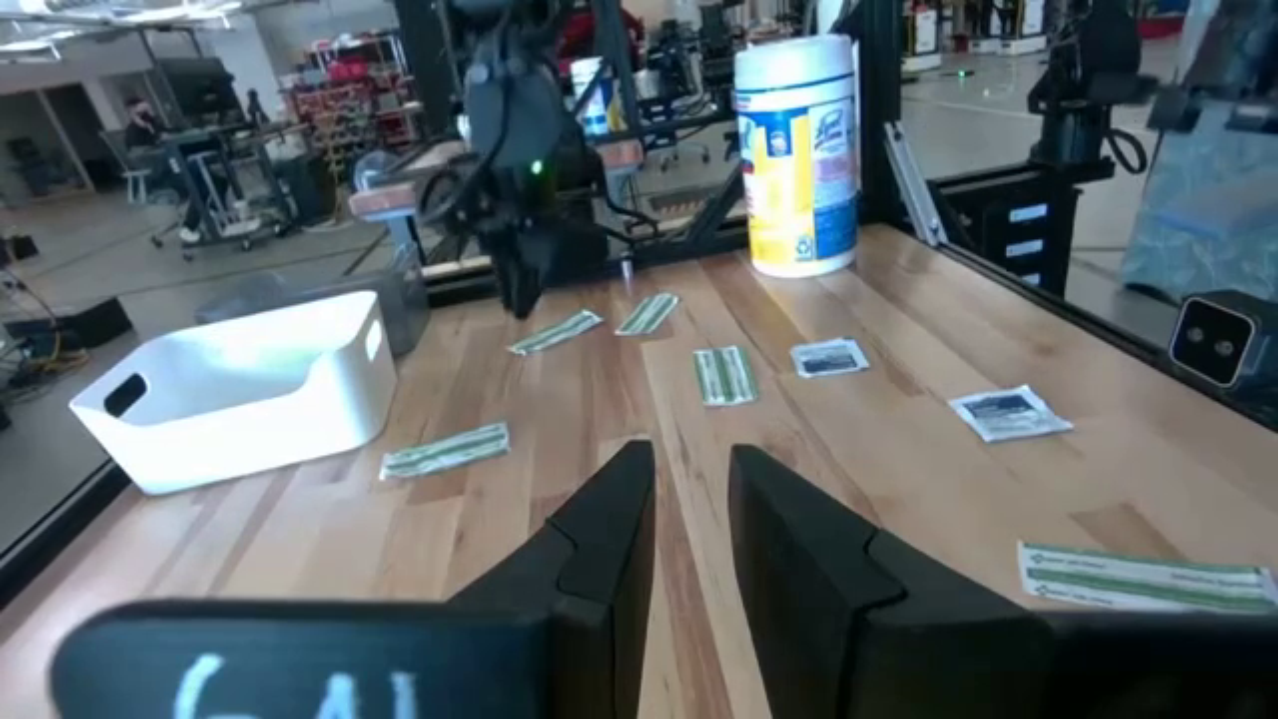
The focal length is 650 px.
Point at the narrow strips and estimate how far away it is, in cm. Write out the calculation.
Position in the image: (721, 374)
Edge pixels: (699, 380), (752, 371)
Span in the image = sqrt((752 - 699)^2 + (380 - 371)^2) = 54 px
True span: about 4.1 cm
Depth = focal length * true span / span in the image = 650 * 4.1 / 54 = 49.4 cm
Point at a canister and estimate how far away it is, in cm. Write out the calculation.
Position in the image: (797, 152)
Edge pixels: (744, 158), (857, 153)
Span in the image = sqrt((857 - 744)^2 + (158 - 153)^2) = 113 px
True span: about 10.6 cm
Depth = focal length * true span / span in the image = 650 * 10.6 / 113 = 61.0 cm
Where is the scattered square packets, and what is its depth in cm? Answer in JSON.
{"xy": [1003, 412], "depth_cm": 39.2}
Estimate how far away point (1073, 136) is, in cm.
74.8
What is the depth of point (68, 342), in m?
3.503
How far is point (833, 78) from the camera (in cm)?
56.4
